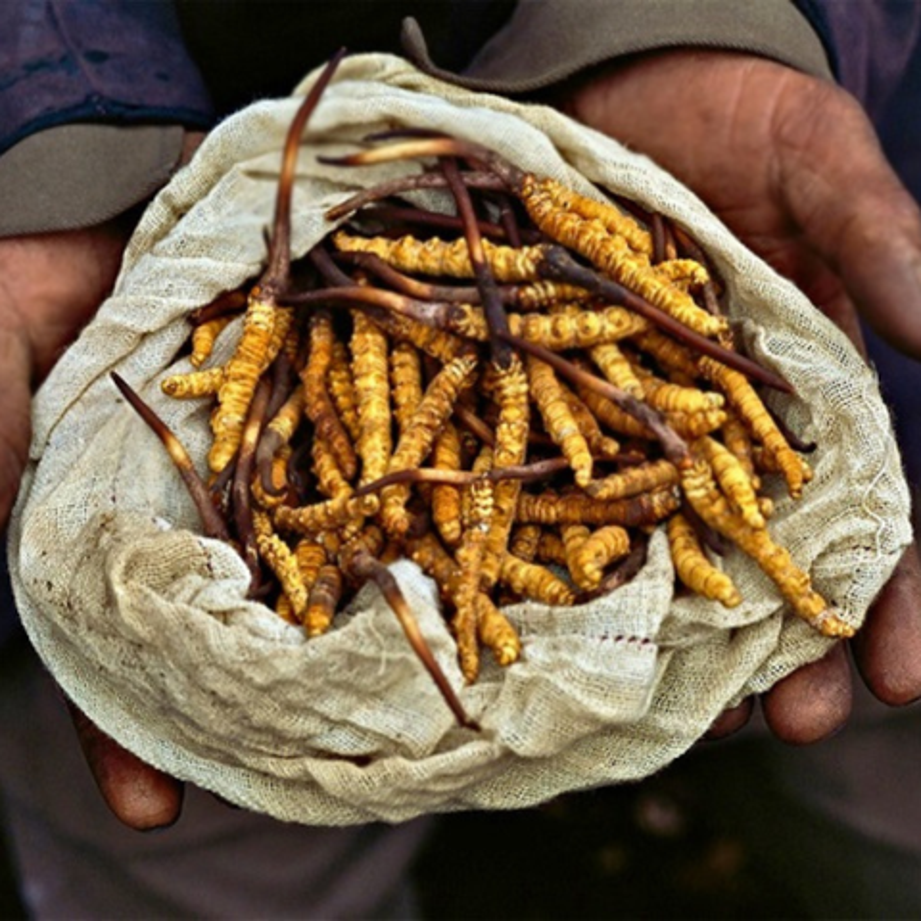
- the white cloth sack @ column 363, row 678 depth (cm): 36.9
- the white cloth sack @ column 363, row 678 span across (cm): 18.2
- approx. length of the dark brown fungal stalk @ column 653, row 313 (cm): 5.8
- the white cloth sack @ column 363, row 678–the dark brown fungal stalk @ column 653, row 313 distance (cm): 9.5
